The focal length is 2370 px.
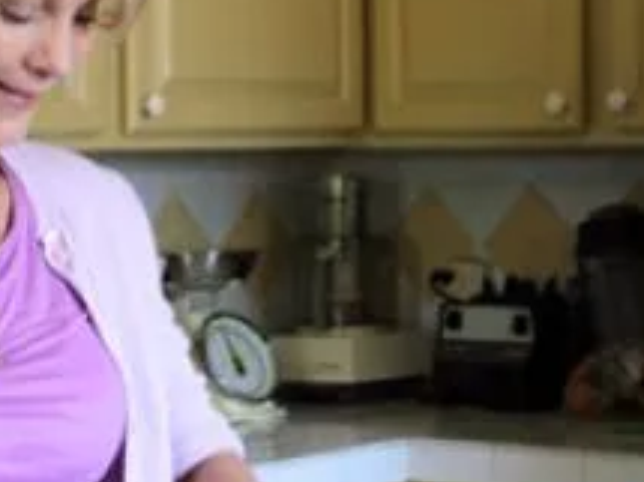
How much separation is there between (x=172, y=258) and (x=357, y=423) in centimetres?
44

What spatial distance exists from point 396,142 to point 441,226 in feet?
1.12

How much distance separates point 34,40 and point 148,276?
26cm

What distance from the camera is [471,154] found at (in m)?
4.12

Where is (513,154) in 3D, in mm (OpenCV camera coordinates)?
(330, -149, 4062)

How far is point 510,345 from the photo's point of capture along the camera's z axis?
381 cm

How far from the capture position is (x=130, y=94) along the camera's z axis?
3.51 meters

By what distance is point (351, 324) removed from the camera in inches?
163

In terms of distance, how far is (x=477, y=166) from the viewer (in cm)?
413

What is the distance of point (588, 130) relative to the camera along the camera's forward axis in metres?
3.67

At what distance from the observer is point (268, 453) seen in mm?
3365

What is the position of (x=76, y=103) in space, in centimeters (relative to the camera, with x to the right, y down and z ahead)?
(-35, -20, 343)

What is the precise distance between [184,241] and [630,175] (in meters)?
0.76

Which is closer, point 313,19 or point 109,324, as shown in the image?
point 109,324

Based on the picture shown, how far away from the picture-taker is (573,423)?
366 centimetres

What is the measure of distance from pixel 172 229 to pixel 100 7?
2.25 metres

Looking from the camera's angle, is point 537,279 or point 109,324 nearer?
point 109,324

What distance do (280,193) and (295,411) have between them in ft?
1.65

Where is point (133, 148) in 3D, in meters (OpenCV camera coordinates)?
(-0.28, -0.14, 3.56)

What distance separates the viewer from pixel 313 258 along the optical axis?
4.29 meters
